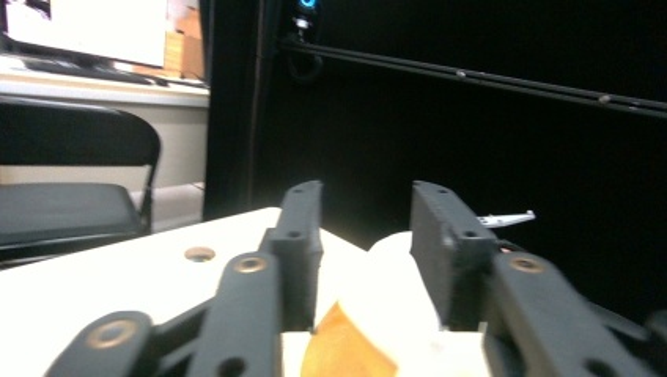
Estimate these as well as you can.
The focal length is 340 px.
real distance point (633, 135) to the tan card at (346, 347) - 119.4 cm.
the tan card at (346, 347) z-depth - 17.5 cm.
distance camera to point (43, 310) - 36.3 cm.
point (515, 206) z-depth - 118.9 cm.
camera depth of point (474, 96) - 120.3 cm.
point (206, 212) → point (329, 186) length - 63.2 cm.
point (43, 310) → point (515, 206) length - 125.7 cm.
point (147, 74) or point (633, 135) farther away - Point (147, 74).
